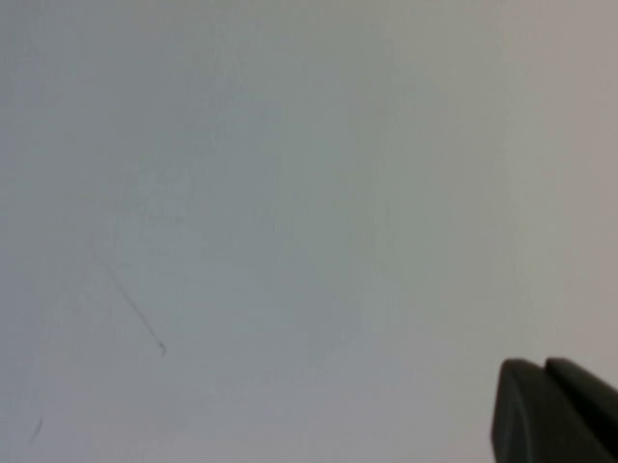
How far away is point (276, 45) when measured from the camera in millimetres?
343

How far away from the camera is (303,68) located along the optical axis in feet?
1.129

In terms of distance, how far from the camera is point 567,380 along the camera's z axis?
10.1 cm

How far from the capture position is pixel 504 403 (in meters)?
0.111

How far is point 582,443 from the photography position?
8.2cm

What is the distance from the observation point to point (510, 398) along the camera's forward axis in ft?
0.348
